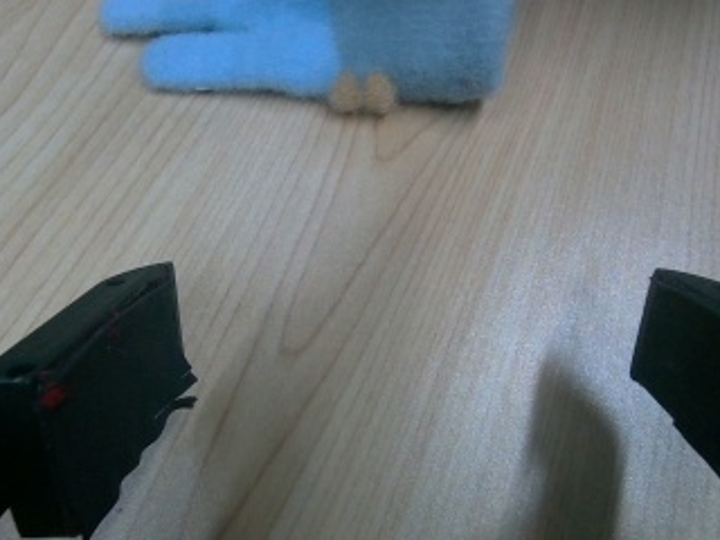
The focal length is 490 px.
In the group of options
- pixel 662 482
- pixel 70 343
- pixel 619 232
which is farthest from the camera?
pixel 619 232

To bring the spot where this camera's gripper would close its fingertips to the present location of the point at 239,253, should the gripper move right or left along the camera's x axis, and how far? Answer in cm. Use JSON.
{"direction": "left", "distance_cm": 4.0}

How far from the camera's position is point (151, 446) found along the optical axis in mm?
100

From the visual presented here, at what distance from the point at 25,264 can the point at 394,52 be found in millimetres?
108

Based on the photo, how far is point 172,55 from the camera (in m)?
0.142

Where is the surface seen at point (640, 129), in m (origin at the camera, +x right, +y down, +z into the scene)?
(0.080, -0.040, 0.139)

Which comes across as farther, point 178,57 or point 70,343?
point 178,57

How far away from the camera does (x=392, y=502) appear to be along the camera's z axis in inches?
3.76

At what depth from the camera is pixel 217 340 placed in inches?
4.36

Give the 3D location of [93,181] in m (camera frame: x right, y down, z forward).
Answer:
(-0.072, -0.024, 0.131)

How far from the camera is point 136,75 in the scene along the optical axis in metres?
0.149

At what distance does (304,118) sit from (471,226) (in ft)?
0.188

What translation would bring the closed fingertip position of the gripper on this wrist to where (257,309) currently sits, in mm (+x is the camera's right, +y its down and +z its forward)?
(-34, 2, 1)

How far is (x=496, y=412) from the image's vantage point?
0.103 metres

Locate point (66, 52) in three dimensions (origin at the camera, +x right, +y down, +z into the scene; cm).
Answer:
(-9.3, -6.9, 15.4)

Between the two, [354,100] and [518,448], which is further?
[354,100]

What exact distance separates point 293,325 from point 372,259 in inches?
0.98

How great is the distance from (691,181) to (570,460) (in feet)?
0.277

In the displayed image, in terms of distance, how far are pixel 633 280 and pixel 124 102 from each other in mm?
147

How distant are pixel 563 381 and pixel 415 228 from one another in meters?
0.050

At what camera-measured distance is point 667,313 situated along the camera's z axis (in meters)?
0.081

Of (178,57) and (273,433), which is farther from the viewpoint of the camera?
(178,57)

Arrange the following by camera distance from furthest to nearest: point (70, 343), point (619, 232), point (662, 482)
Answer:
point (619, 232) > point (662, 482) > point (70, 343)

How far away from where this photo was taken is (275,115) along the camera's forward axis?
0.463ft

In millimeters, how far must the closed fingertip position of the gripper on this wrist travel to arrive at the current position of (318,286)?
21

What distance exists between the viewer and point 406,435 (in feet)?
0.332

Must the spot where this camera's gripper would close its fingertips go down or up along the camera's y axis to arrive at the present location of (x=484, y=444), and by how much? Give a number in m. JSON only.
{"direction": "down", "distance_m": 0.028}
